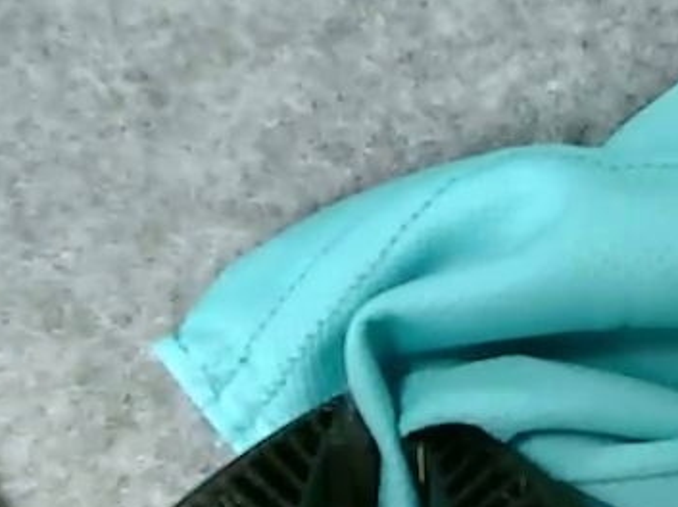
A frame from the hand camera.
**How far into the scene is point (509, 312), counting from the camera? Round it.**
0.12 m

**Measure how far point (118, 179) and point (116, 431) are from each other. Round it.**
0.04 m

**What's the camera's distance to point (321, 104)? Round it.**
0.13 m

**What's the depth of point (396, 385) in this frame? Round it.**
0.12 m

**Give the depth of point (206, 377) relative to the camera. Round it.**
0.14 m

